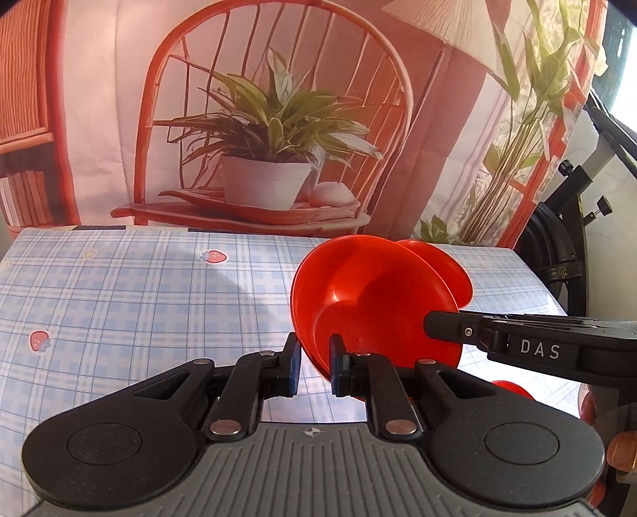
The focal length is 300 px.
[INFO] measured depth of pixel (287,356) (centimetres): 11
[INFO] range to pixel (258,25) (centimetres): 28
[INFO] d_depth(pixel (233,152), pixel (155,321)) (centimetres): 15
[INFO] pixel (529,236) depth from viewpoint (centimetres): 75
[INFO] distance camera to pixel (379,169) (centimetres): 49
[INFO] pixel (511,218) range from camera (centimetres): 64
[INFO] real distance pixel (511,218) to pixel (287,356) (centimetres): 77
